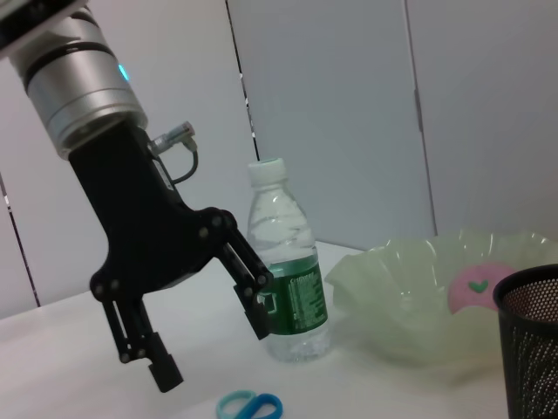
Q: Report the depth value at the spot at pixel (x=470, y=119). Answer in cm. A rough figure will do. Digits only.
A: 54
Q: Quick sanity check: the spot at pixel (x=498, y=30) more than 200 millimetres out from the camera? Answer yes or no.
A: yes
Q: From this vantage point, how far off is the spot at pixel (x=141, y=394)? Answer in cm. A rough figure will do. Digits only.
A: 46
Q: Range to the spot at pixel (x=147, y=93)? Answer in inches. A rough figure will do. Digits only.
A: 33
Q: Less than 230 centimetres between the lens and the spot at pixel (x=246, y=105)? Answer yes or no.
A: yes
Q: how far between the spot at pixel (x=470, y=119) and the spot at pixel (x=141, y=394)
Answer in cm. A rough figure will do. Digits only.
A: 41
